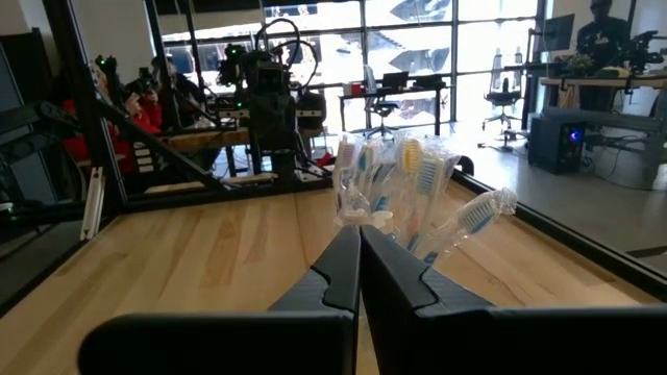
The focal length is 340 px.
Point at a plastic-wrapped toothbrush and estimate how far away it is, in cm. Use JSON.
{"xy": [494, 203], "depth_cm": 22.3}
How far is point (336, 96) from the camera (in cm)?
394.1
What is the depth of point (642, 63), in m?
2.757
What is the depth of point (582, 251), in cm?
42.7
